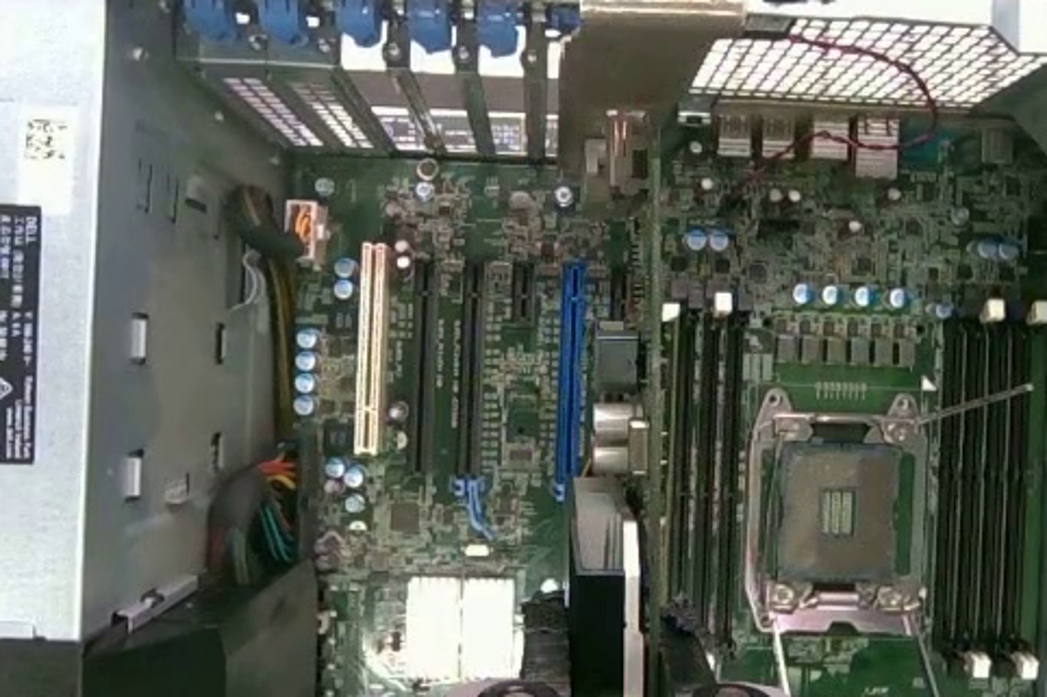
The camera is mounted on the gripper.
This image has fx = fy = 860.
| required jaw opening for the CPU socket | 7.7 centimetres |
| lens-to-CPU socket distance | 36.3 centimetres |
